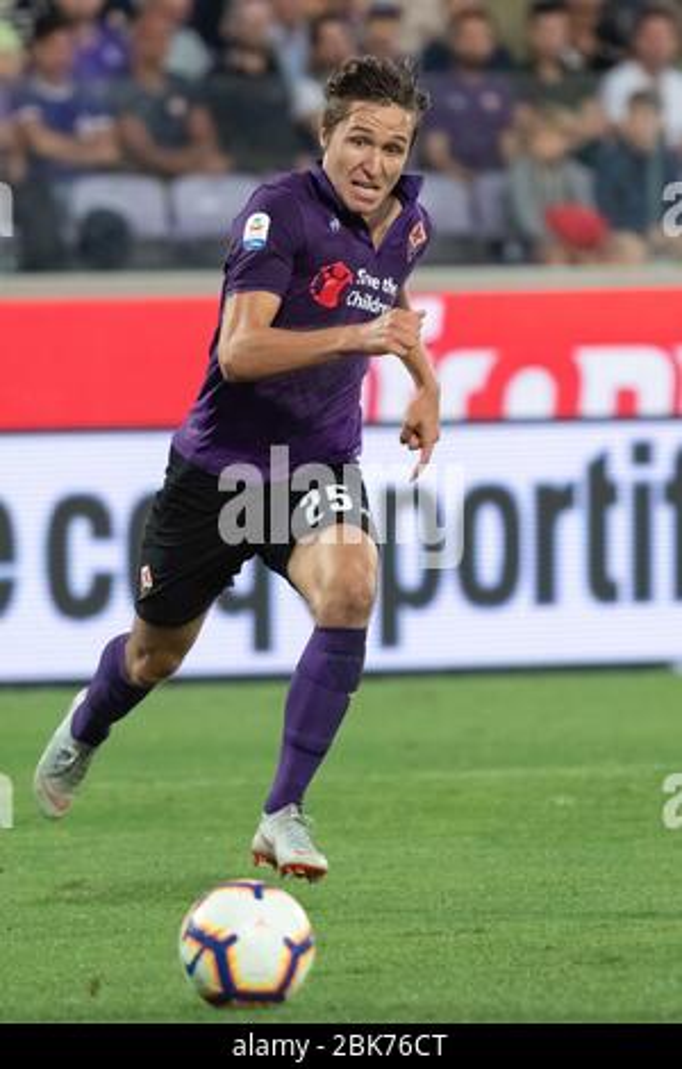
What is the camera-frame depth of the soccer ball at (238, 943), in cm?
550.4
